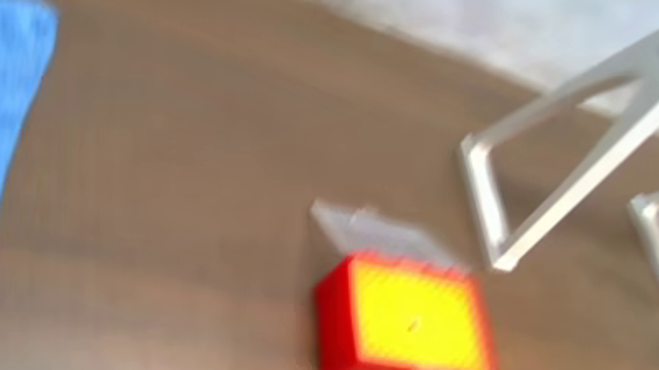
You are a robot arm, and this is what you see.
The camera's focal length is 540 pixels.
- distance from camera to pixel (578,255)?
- around 26.2 in
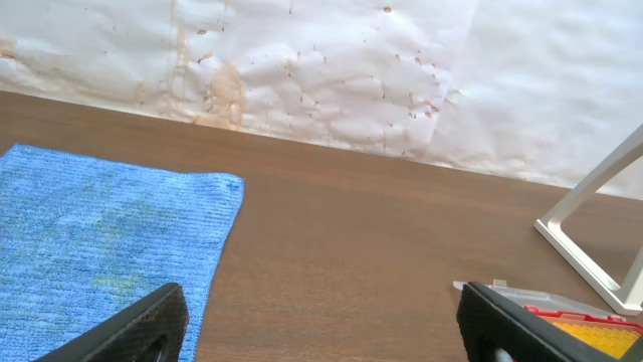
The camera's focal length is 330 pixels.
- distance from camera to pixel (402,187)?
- around 21.1 in
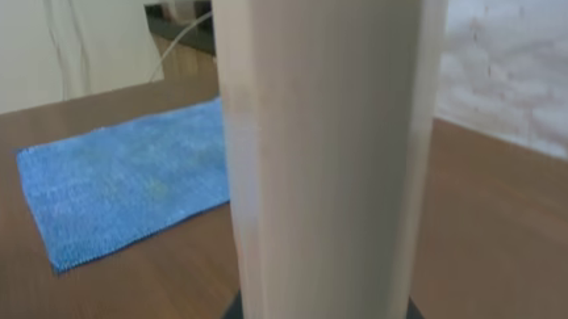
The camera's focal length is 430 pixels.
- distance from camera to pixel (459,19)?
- around 20.6 in
